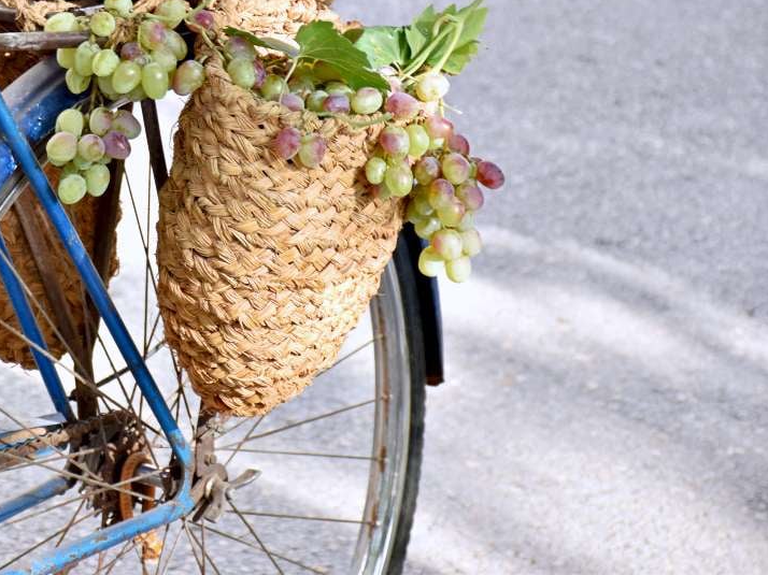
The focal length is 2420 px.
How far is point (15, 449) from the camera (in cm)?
214.5
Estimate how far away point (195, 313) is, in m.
2.075
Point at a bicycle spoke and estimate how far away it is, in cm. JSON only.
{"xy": [43, 465], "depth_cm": 216.7}
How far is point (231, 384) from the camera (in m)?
2.107
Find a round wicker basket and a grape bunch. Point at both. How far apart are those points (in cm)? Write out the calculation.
Round wicker basket: at (262, 249), depth ≈ 203.9 cm
Grape bunch: at (398, 147), depth ≈ 204.8 cm
Offset in the image plane ≈ 14.4 cm
Depth offset = 204.8 − 203.9 = 0.9 cm
Straight-line distance = √(offset in the image plane² + depth offset²) = √(14.4² + 0.9²) = 14.4 cm
